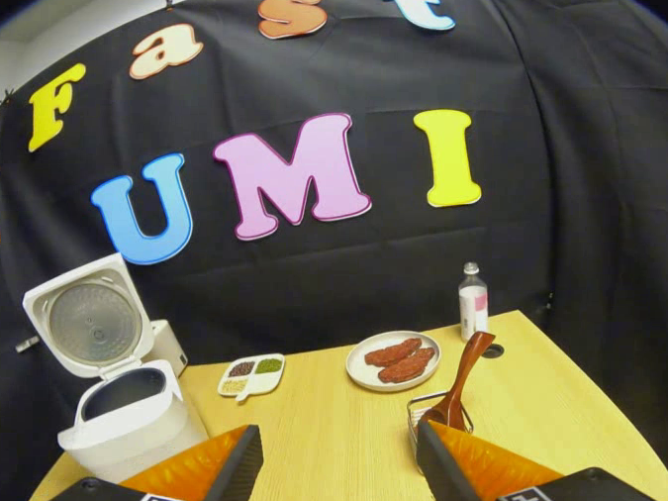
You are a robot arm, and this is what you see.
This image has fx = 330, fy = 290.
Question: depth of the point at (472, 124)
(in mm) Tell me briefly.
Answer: About 787mm.

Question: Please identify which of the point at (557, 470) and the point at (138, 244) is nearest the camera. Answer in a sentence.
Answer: That would be the point at (557, 470).

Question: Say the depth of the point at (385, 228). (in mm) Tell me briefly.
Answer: About 831mm from the camera.

